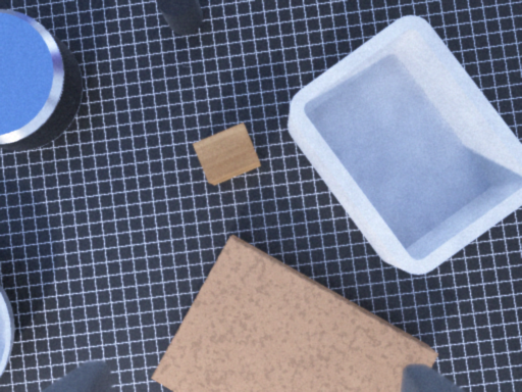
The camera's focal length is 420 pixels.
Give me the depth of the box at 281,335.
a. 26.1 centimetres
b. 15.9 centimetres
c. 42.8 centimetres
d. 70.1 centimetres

a

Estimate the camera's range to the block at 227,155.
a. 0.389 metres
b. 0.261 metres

b

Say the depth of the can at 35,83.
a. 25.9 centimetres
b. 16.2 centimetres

a

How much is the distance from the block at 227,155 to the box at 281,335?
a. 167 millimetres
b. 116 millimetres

b

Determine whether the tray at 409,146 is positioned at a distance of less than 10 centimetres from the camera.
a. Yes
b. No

b

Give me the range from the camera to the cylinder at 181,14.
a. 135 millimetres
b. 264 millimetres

b

